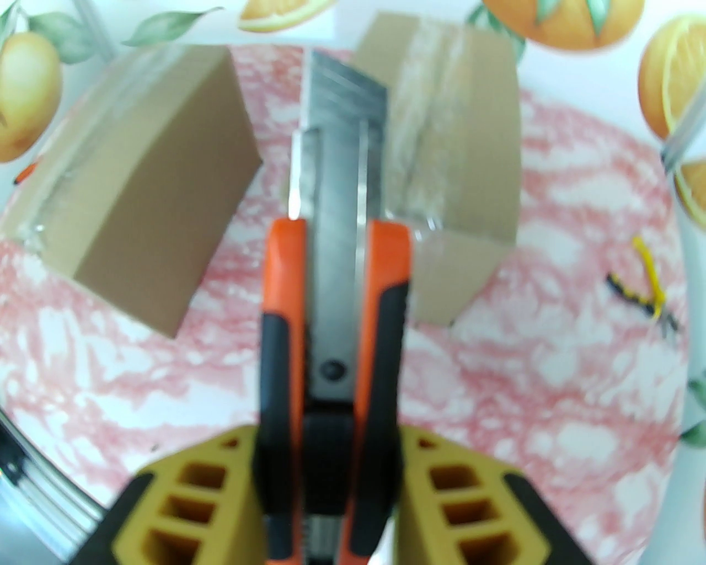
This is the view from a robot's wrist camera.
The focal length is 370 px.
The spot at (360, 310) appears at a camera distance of 3.1 inches.
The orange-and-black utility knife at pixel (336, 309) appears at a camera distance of 3.1 inches.
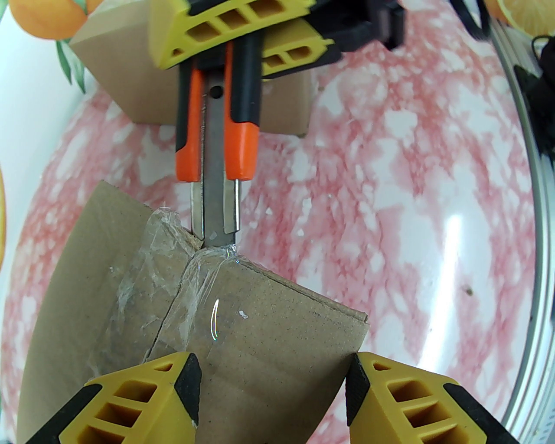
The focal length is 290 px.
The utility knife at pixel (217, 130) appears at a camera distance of 4.3 inches.
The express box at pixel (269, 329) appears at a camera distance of 3.5 inches.
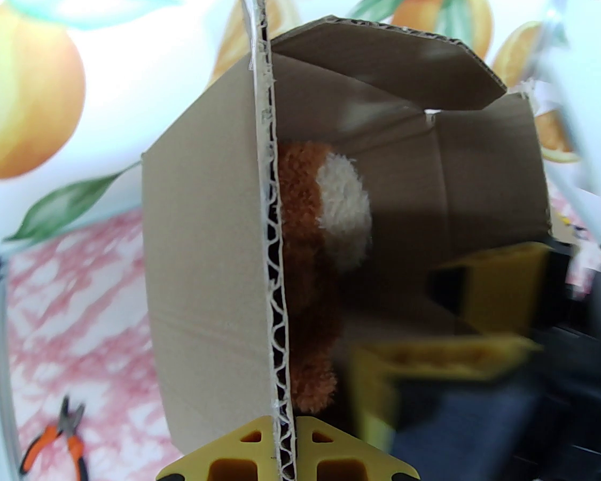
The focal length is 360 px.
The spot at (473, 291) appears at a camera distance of 6.3 inches.
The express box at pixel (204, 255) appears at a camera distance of 5.1 inches.
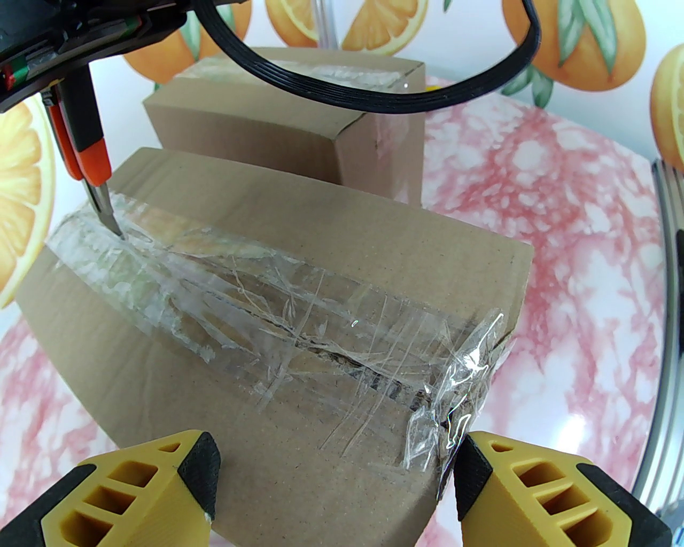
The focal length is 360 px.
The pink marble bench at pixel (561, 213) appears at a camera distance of 13.6 inches.
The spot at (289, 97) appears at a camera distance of 8.5 inches.
